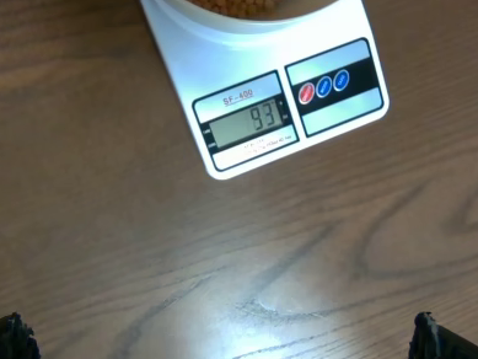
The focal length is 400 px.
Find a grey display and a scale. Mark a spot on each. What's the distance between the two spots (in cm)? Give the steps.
Grey display: at (247, 118), depth ≈ 29.1 cm
Scale: at (290, 106), depth ≈ 29.5 cm
Gap in the image plane ≈ 3.3 cm
Depth gap = 29.5 - 29.1 = 0.4 cm
Straight-line distance = sqrt(gap in the image plane^2 + depth gap^2) = sqrt(3.3^2 + 0.4^2) = 3.3 cm
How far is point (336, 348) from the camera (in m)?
0.333
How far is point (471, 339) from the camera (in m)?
0.348
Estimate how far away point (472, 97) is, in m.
0.329
